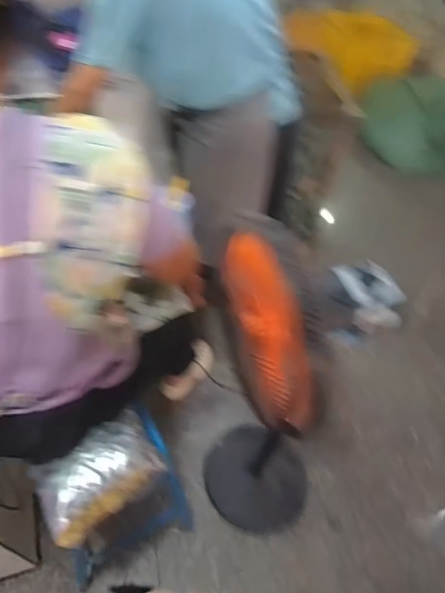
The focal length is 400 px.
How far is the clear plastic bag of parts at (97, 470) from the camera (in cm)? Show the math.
Edges: (42, 516), (155, 446)
Real size ~ 25.1 cm
Size in the image = sqrt((155 - 42)**2 + (516 - 446)**2) = 133 px
Distance from the camera = focal length * real size / size in the image = 400 * 25.1 / 133 = 75.5 cm
